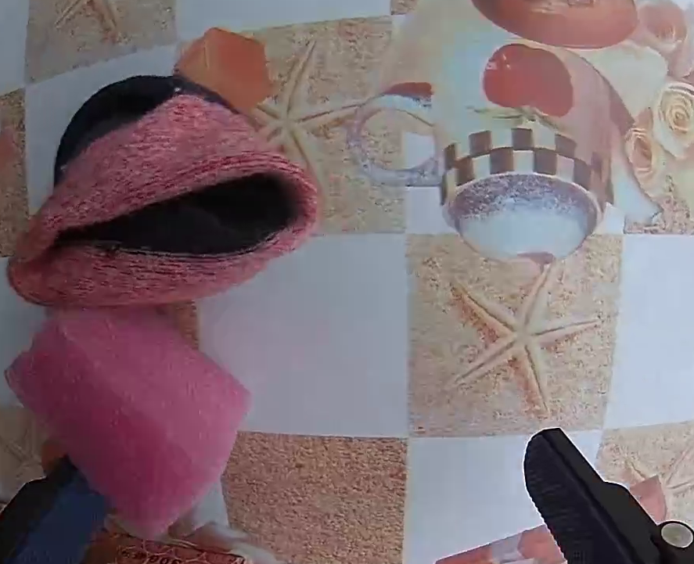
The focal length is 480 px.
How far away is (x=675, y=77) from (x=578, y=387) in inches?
4.01

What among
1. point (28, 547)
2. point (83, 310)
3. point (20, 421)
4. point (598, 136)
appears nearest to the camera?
point (28, 547)

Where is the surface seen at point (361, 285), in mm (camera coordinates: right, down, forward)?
(4, 1, 138)

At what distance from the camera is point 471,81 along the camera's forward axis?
0.122 m

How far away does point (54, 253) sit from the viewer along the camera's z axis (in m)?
0.089

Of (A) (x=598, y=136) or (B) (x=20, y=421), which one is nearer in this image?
(A) (x=598, y=136)

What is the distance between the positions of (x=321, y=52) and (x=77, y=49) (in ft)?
0.284

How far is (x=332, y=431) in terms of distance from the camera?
0.149 m

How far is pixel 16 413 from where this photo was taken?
0.550 feet

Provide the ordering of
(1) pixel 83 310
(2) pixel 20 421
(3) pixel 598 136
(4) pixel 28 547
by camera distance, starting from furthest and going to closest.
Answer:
(2) pixel 20 421, (3) pixel 598 136, (1) pixel 83 310, (4) pixel 28 547

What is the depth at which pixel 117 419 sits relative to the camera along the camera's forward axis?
89 millimetres

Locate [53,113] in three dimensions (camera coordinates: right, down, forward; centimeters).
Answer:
(-10.1, -6.0, 13.8)

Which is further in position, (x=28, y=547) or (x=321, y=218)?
(x=321, y=218)

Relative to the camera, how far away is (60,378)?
0.089m

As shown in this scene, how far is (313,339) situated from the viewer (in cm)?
14.3

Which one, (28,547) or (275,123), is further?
(275,123)

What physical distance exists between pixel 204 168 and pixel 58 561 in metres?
0.082

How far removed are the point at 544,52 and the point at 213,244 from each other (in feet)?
0.341

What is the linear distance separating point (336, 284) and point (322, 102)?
52 mm

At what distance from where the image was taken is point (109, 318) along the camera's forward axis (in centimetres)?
10.0

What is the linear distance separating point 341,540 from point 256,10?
180 mm

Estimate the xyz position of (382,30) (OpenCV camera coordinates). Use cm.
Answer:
(1.1, -7.0, 12.2)

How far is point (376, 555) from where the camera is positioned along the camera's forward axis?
0.159m
